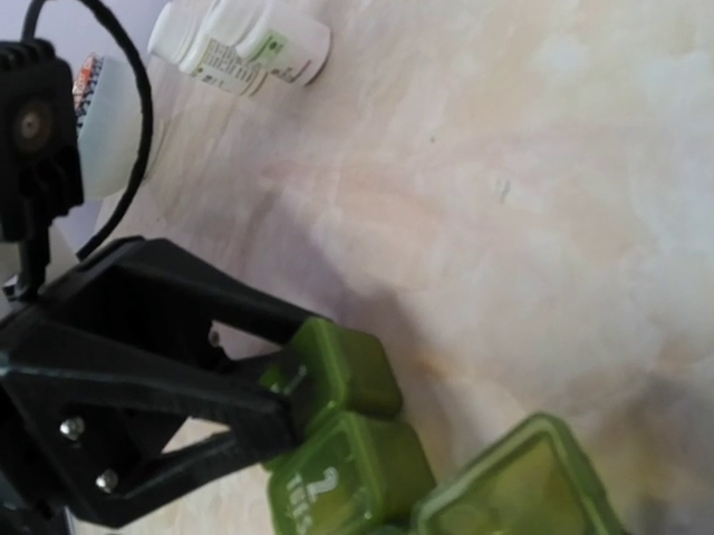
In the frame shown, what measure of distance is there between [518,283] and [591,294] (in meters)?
0.020

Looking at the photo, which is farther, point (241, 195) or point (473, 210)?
point (241, 195)

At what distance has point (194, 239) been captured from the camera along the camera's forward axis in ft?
1.024

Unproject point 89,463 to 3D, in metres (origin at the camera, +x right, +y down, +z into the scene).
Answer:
(-0.075, 0.056, 0.149)

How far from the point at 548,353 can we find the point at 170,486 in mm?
109

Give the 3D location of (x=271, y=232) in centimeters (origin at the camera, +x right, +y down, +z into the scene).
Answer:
(-3.3, -1.5, 23.5)

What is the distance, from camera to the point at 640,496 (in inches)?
3.63

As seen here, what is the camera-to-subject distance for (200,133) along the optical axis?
0.356m

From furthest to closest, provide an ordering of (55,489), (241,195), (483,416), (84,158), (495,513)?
(84,158) > (241,195) > (55,489) > (483,416) > (495,513)

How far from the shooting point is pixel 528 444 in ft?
0.299

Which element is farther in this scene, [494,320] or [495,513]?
[494,320]

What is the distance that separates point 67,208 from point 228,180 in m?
0.136

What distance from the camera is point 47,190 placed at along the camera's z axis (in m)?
0.152

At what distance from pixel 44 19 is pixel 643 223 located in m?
0.665

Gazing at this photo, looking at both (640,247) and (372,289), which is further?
(372,289)

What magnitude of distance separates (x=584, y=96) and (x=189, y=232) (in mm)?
248

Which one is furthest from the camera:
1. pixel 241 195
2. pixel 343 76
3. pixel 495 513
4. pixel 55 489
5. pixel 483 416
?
pixel 241 195

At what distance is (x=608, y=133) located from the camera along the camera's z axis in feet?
0.385

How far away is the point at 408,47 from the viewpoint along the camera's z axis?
18.8 centimetres

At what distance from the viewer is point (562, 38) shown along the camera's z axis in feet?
0.439

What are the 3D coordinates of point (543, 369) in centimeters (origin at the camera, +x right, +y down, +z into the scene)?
(4.1, 2.2, 11.7)

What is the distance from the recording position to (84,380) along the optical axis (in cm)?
13.5

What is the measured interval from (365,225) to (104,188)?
312 mm
